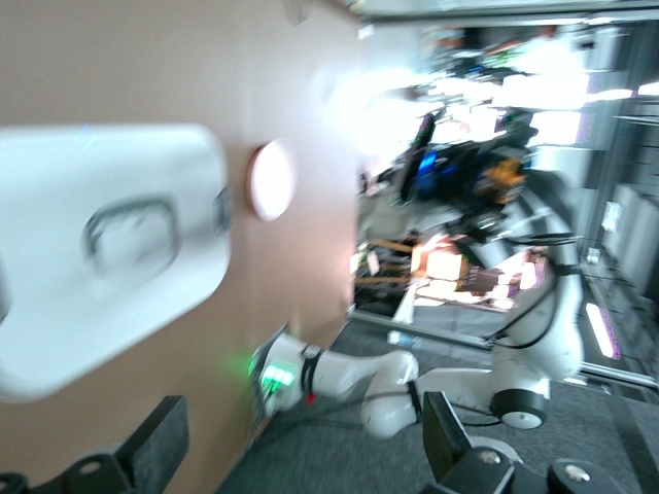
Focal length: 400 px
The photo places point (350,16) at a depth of 1294 mm.
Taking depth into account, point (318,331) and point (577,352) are 953 mm apart.
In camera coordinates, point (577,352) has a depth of 644 mm.
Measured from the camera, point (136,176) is 440 mm away.
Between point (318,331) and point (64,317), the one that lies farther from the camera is point (318,331).
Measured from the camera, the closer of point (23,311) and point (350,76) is point (23,311).
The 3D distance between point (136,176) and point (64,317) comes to 164 mm.
